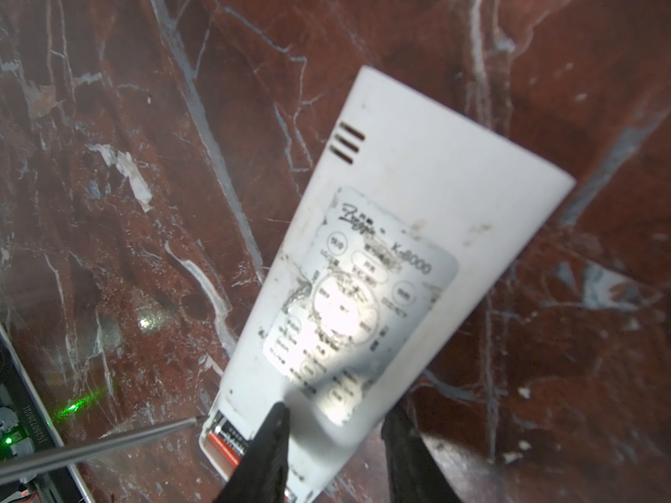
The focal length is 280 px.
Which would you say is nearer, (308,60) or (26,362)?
(308,60)

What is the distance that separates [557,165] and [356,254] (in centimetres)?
5.3

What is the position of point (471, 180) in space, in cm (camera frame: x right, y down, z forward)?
(3.0, -1.5, 6.2)

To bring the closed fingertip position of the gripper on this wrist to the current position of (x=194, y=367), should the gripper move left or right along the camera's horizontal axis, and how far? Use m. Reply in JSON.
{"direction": "left", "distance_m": 0.069}

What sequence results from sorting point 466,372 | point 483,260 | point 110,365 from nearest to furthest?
point 483,260 → point 466,372 → point 110,365

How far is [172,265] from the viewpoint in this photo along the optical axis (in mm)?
137

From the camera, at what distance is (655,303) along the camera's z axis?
0.216 feet

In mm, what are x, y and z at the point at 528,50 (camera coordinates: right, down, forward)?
(46, -45, 69)

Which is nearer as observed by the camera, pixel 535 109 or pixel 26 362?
pixel 535 109

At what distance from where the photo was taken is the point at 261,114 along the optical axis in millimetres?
103

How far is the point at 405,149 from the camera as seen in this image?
6.7 centimetres

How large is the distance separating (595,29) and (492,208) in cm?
4.4

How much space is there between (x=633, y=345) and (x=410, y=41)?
0.302ft

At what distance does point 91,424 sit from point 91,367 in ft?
0.16

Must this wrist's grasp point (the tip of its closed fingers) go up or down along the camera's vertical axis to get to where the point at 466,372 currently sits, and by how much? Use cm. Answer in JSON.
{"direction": "up", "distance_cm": 1.7}

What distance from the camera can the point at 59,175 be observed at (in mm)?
169

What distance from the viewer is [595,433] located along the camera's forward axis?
7.4 cm

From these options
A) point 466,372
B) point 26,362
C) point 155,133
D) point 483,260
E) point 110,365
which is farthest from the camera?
point 26,362

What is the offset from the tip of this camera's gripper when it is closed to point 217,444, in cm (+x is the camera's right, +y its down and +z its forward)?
(-4.5, 2.1, 1.9)

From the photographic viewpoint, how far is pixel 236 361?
10.2 cm

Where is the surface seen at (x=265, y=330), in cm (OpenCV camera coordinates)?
(-2.3, 2.4, 9.4)

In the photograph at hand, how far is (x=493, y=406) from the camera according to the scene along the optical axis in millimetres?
84

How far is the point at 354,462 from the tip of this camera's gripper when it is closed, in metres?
0.03

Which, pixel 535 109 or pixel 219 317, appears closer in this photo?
pixel 535 109

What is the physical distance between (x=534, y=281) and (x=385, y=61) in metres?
0.07

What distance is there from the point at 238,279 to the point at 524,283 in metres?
0.10

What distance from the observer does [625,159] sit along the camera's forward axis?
6.4 cm
